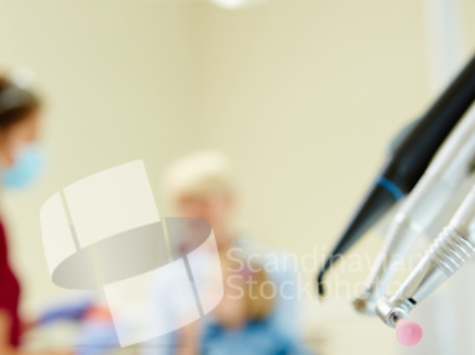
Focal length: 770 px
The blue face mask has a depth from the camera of five feet.
